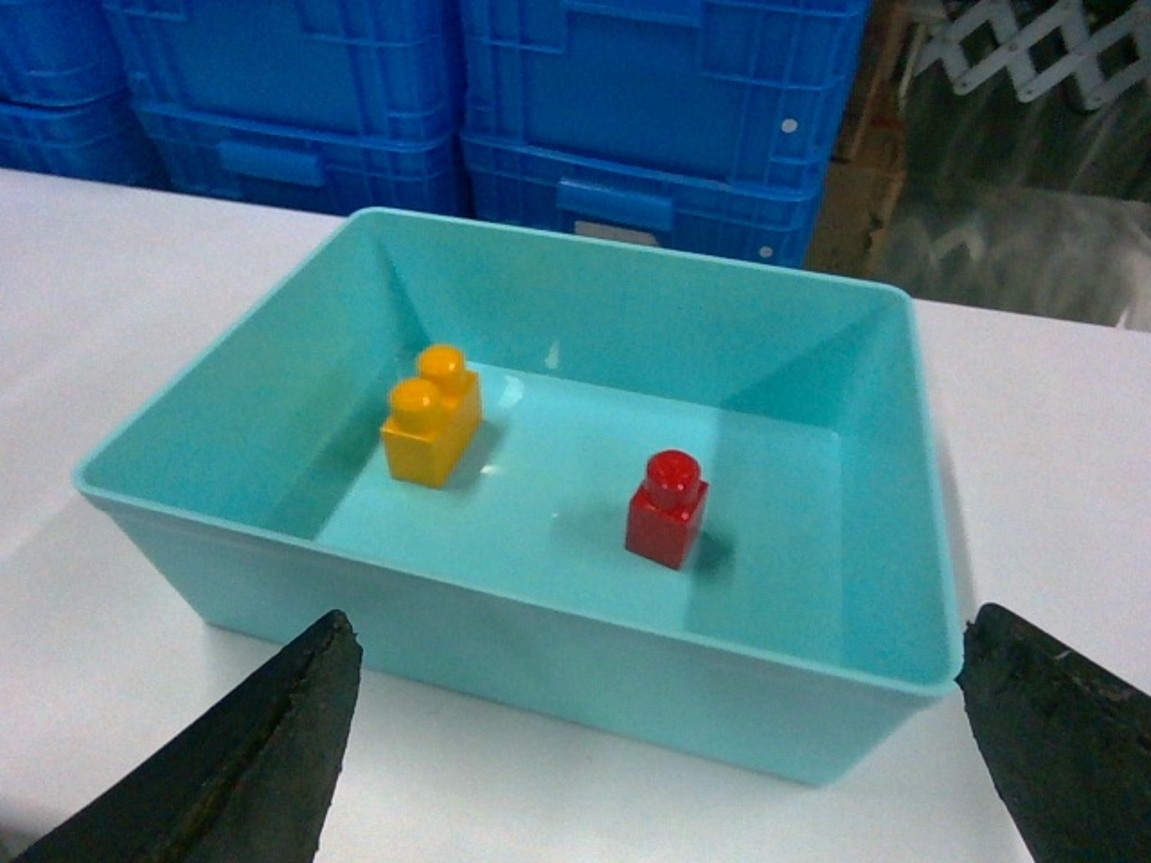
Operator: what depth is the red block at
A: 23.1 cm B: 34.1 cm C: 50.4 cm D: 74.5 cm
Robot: B
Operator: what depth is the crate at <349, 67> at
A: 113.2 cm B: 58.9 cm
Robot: B
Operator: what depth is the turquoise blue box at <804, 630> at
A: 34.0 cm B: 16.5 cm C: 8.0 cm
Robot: A
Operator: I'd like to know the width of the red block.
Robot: 3.4 cm
